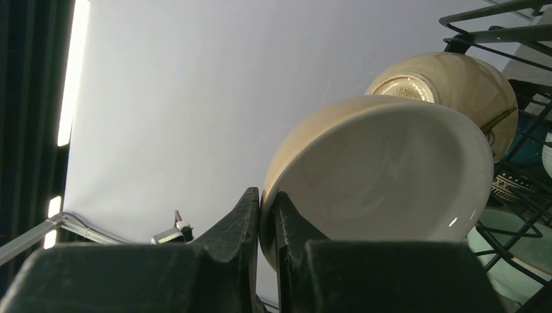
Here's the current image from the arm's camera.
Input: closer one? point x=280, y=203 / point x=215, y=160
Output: point x=280, y=203
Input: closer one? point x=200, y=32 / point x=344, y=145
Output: point x=344, y=145
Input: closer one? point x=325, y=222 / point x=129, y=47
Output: point x=325, y=222
